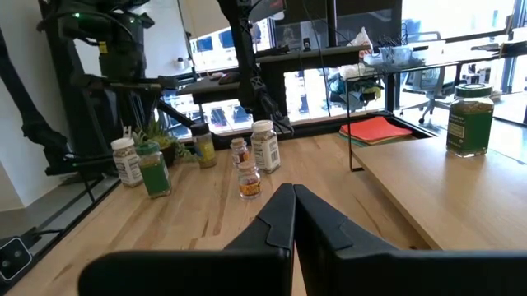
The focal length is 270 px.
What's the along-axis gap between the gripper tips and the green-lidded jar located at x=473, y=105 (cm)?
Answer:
29.5 cm
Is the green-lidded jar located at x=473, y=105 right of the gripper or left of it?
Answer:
Right
